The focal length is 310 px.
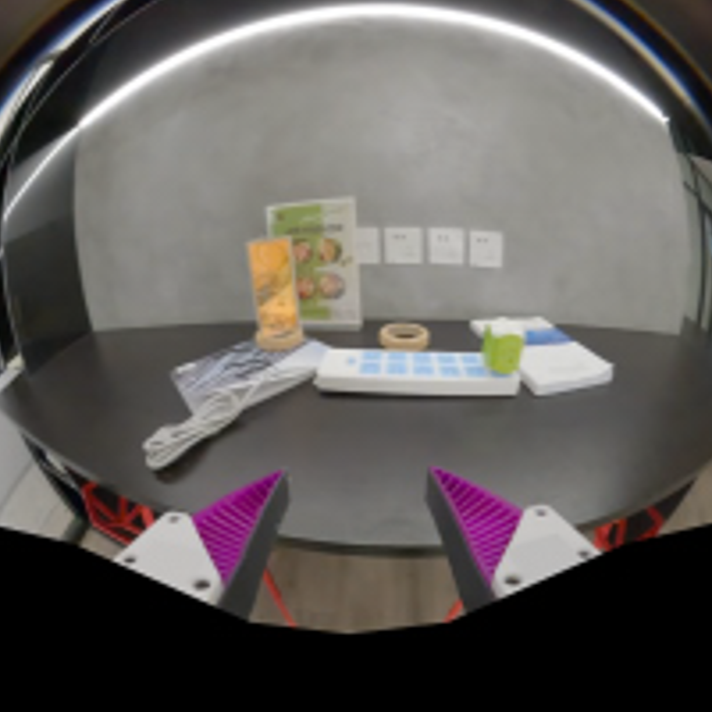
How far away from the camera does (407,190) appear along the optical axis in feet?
2.119

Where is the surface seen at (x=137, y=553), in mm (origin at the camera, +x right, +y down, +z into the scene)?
(-70, 64, 64)

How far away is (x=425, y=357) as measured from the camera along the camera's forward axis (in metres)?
0.520

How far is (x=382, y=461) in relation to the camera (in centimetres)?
35.7

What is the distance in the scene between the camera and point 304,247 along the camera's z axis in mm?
682

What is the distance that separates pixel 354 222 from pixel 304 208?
12.0cm

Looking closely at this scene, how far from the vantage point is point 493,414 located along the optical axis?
41.9cm

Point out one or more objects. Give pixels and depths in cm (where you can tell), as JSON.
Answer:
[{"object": "small green-and-white charger", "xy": [503, 354], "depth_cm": 42.3}, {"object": "dark table", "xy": [343, 453], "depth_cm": 37.2}, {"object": "white box", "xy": [564, 364], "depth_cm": 49.5}, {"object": "tape roll", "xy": [407, 332]}, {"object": "white power strip", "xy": [414, 372], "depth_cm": 47.9}, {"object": "coiled white cable", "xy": [229, 396]}]

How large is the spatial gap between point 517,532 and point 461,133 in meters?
0.783

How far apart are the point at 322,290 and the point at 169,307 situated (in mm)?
517

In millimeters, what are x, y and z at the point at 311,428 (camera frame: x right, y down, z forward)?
(-61, 100, 418)

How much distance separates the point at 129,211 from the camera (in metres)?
0.711

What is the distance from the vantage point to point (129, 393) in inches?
19.85

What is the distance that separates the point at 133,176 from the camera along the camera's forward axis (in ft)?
2.162

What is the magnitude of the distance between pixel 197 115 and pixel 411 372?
88.2 cm

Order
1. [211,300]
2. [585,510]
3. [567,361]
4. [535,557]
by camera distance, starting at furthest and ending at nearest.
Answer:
[211,300]
[567,361]
[585,510]
[535,557]

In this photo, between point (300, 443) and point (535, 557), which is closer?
point (535, 557)

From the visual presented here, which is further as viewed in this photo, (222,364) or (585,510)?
(222,364)
